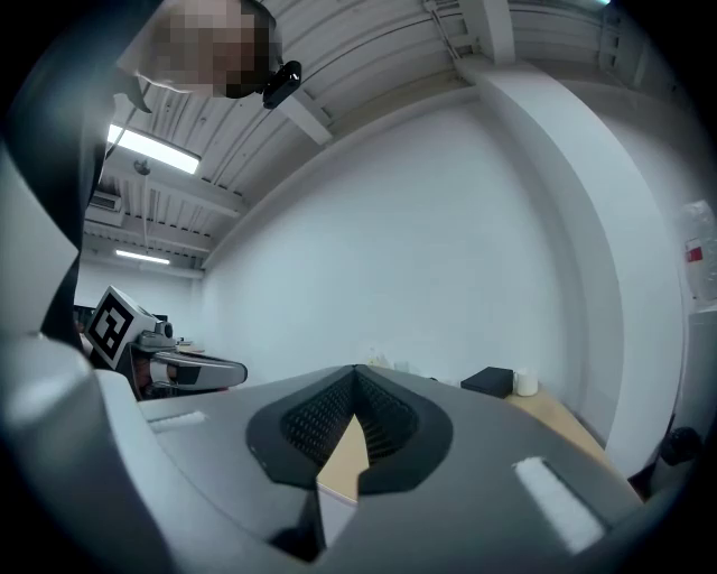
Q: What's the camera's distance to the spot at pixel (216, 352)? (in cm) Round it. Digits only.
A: 221
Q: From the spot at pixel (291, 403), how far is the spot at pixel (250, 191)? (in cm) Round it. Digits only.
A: 252
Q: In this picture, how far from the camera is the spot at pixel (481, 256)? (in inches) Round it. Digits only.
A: 29
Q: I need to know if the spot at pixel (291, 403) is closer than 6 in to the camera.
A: Yes
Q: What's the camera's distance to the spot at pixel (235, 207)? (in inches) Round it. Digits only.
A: 70
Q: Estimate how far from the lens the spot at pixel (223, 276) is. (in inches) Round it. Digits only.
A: 88
